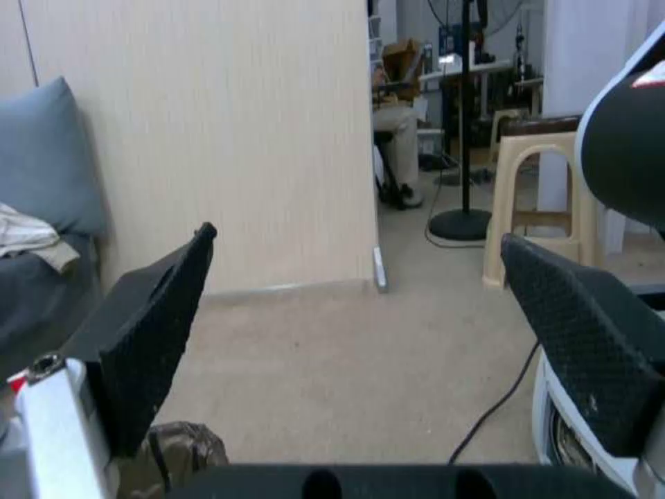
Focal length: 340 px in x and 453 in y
Along the camera's viewing axis, the surface at [360, 212] is 1.33m out.
Along the camera's viewing axis, the surface at [40, 132] is 1.13m out.
Along the camera's viewing axis, the surface at [410, 270] is 1.41m out.
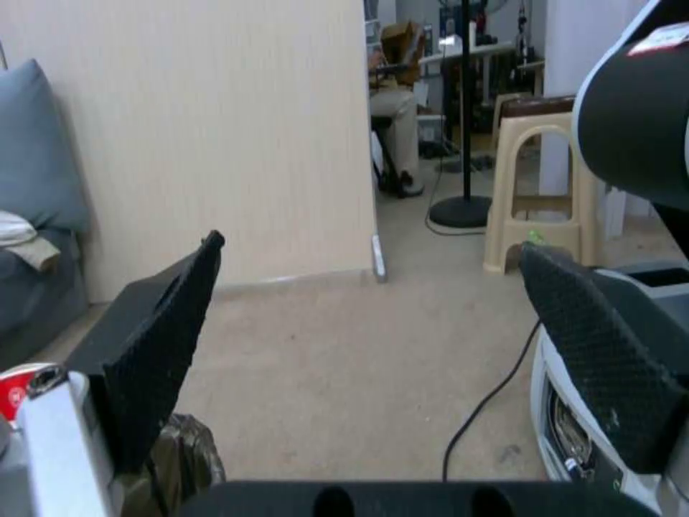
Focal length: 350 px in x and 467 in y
Along the camera's viewing axis, the surface at [555, 449] is 0.52m out.
Along the camera's viewing axis, the surface at [252, 429] is 0.76m out.
Along the camera's viewing axis, the surface at [558, 423] is 0.52m out.
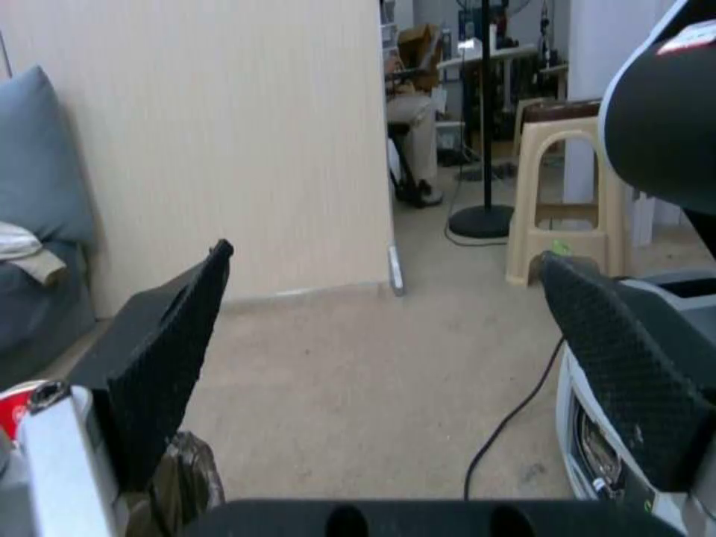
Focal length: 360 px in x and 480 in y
Along the camera's viewing axis, the surface at [613, 57] is 1.37m out.
Along the camera's viewing axis, the surface at [546, 327] is 1.01m out.
Along the camera's viewing axis, the surface at [322, 188] is 1.30m out.
